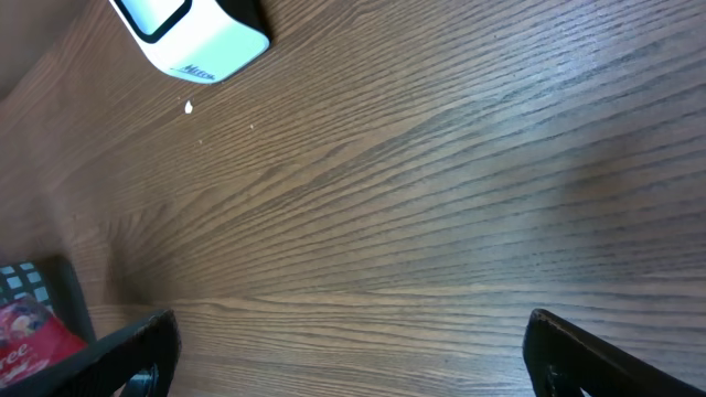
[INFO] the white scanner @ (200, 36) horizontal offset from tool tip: 11 centimeters to the left.
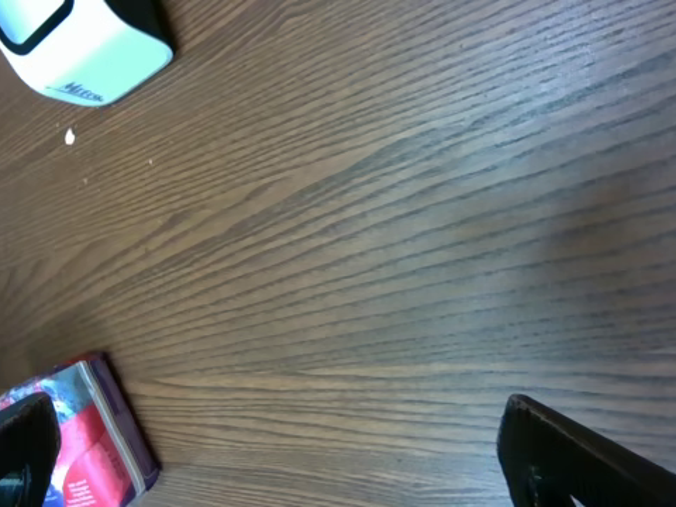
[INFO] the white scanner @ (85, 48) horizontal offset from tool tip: 11 centimeters to the left.
